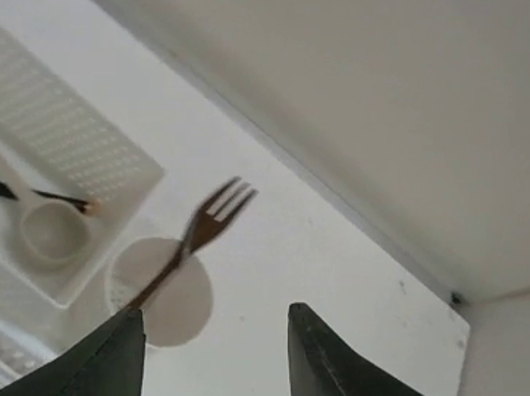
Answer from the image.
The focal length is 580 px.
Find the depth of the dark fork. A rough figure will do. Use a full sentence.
In camera coordinates, the dark fork has a depth of 38 cm.
